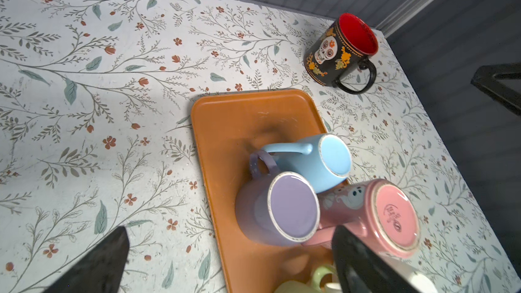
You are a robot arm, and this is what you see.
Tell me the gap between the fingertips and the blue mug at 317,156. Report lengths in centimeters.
~21.0 cm

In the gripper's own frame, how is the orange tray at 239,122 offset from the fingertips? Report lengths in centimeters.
Right by 2.0 cm, then down by 8.3 cm, then forward by 26.7 cm

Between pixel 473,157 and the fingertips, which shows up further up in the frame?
Pixel 473,157

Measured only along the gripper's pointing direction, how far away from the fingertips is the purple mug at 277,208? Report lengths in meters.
~0.110 m

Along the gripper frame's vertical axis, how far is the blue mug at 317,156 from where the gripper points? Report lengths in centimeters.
Down by 7.5 cm

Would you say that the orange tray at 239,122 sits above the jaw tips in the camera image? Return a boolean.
True

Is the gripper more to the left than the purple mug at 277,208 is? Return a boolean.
True

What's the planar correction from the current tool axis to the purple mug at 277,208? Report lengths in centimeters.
Right by 5.7 cm, then down by 10.6 cm

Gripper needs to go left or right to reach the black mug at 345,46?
Right

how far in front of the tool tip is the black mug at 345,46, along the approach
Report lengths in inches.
~14.2 in

